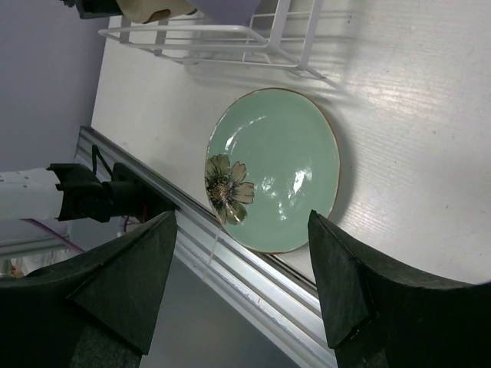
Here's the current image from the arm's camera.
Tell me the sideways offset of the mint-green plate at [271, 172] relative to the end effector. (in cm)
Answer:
right: 2.9
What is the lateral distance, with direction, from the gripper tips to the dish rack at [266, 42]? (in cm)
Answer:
right: 1.7
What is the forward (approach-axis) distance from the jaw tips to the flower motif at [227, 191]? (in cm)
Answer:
17.6
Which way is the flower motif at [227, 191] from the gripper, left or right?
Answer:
left
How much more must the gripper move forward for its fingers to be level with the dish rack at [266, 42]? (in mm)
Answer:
172
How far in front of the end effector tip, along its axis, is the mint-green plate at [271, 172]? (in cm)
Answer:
16.9
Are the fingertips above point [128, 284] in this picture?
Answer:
yes
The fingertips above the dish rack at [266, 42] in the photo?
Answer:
no
